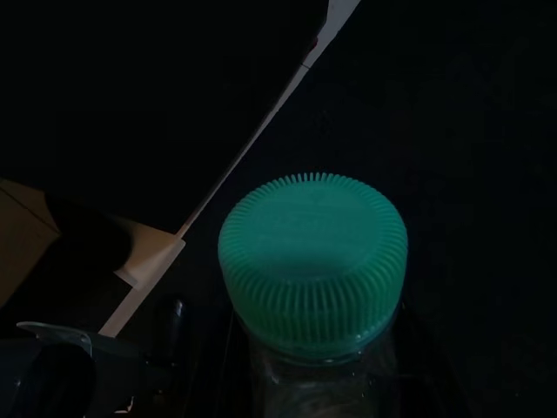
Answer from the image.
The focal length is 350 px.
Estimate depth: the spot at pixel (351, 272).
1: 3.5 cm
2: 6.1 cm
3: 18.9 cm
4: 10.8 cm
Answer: 2
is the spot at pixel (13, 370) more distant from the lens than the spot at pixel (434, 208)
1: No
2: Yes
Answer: 1
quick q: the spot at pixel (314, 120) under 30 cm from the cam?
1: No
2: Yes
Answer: 1
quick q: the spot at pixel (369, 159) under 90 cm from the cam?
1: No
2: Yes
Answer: 2
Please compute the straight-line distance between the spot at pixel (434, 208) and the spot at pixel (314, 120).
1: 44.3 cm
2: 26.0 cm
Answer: 2
